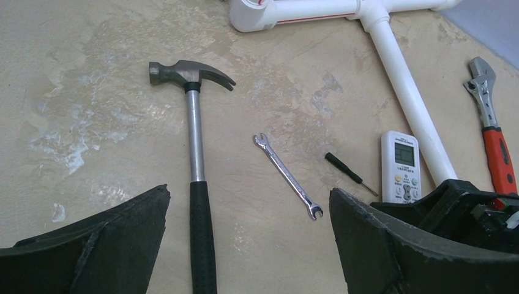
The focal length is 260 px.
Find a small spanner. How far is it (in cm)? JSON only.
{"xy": [287, 176], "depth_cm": 27.2}
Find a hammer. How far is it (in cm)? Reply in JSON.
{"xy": [194, 153], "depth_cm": 23.6}
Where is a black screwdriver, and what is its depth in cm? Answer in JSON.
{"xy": [349, 173], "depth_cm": 29.6}
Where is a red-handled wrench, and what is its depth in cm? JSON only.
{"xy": [492, 141], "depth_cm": 38.6}
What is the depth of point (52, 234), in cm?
8.1
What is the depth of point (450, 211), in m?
0.184
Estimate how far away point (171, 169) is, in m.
0.237
